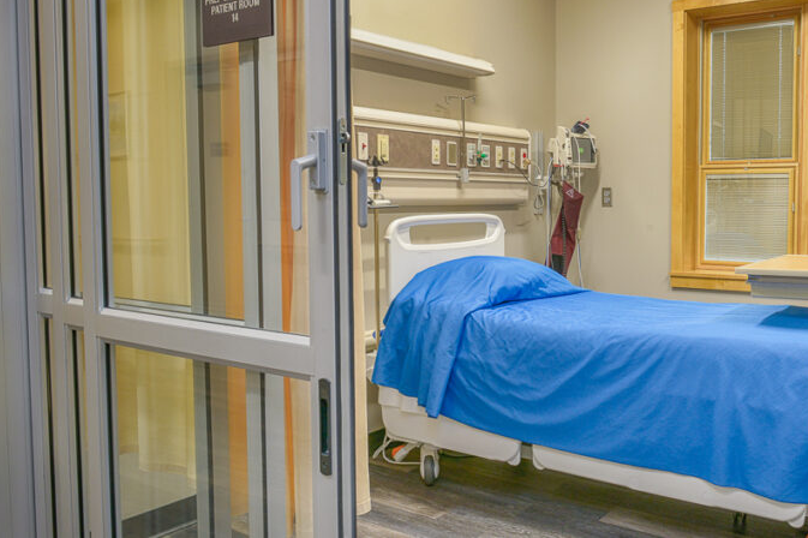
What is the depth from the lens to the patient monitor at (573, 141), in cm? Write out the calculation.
Edge pixels: (548, 145), (597, 145)
Real span parallel to the image plane ≈ 26.7 cm
Apparent span = 597 - 548 = 49 px
Focal length ≈ 760 px
Depth = focal length * real span / apparent span = 760 * 26.7 / 49 = 414.1 cm
